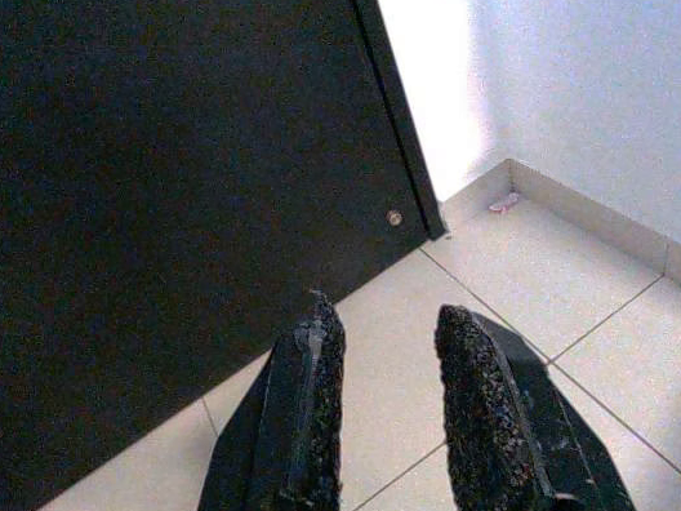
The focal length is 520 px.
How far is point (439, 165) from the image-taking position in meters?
1.07

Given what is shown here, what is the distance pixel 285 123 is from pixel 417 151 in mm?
278

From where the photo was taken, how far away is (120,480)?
103.1 centimetres

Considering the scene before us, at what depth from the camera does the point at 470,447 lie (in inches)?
3.32

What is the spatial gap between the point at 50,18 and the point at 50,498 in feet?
3.01

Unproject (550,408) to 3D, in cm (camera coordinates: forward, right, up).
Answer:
(7.7, 3.1, -2.3)

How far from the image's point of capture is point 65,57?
690 mm

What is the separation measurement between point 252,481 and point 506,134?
1.11 m

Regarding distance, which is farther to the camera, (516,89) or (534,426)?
(516,89)

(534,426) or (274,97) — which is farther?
(274,97)

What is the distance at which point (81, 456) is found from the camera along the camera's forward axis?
3.387ft

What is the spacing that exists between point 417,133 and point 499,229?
0.972 feet

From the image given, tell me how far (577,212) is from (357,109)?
483 mm

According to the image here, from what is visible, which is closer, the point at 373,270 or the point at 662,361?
the point at 662,361

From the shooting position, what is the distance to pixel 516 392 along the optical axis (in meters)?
0.08

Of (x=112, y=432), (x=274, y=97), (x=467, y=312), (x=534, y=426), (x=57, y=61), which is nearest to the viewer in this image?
(x=534, y=426)

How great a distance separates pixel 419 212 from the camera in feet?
3.62

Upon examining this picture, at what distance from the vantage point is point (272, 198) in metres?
0.94

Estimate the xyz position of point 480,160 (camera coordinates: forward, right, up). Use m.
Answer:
(1.104, 0.301, 0.205)

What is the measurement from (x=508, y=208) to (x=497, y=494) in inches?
45.26

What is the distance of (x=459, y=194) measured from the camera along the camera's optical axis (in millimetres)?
1124

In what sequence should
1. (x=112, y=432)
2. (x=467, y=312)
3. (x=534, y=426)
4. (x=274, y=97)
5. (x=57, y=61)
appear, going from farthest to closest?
1. (x=112, y=432)
2. (x=274, y=97)
3. (x=57, y=61)
4. (x=467, y=312)
5. (x=534, y=426)

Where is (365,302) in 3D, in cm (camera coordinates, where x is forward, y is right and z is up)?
(112.0, 5.7, -9.9)
